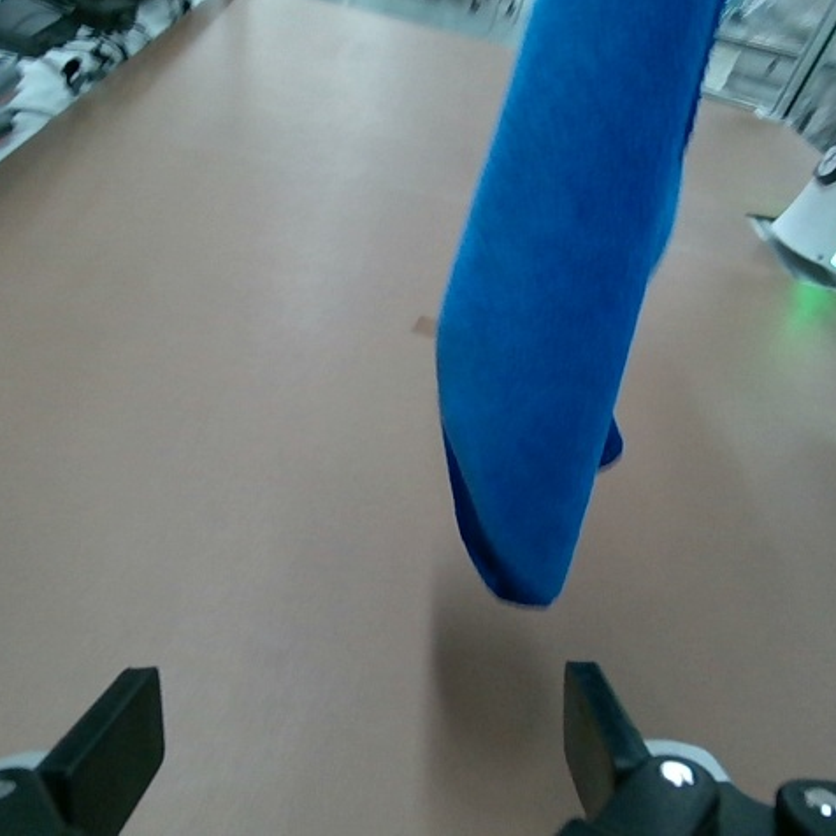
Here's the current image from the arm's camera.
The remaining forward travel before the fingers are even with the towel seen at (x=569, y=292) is 6.4 centimeters.
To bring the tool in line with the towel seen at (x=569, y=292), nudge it right.
